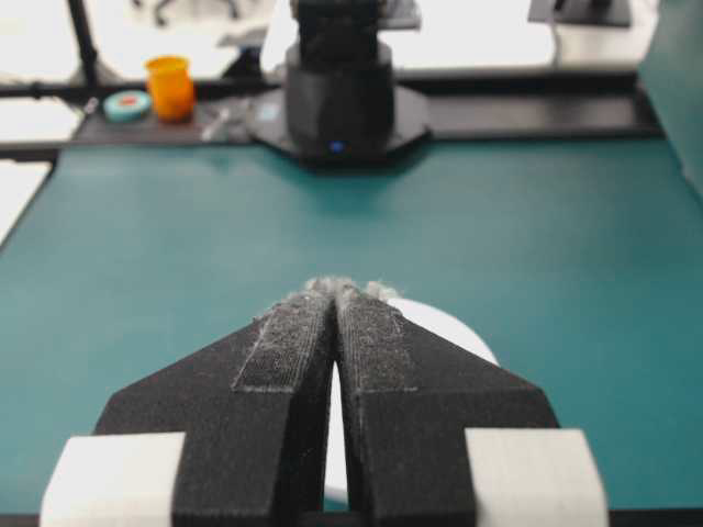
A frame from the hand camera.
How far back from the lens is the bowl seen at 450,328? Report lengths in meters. about 0.446 meters
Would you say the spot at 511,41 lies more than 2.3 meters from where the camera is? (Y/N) N
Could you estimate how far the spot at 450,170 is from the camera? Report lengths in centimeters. about 72.7 centimeters
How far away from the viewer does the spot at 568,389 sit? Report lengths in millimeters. about 489 millimeters
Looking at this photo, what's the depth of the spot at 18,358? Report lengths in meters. about 0.512 meters
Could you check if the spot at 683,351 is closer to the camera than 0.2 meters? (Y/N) N
